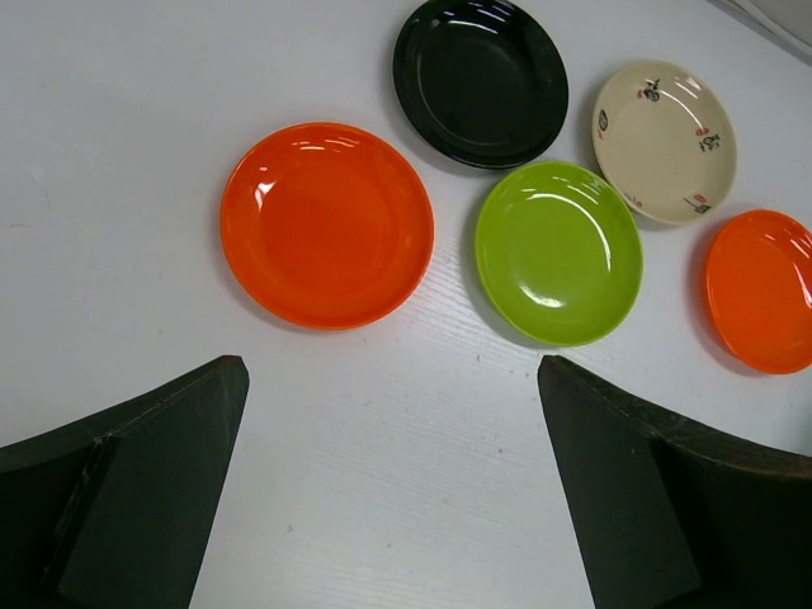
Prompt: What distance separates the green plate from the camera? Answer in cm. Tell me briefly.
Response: Roughly 40.8 cm.

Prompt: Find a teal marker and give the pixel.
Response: I'd need a view that shows the teal marker, and this one doesn't.

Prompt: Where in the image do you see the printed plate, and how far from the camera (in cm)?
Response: <664, 138>, 44.6 cm

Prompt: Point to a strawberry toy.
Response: I can't see the strawberry toy here.

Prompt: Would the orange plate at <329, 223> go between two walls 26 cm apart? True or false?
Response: True.

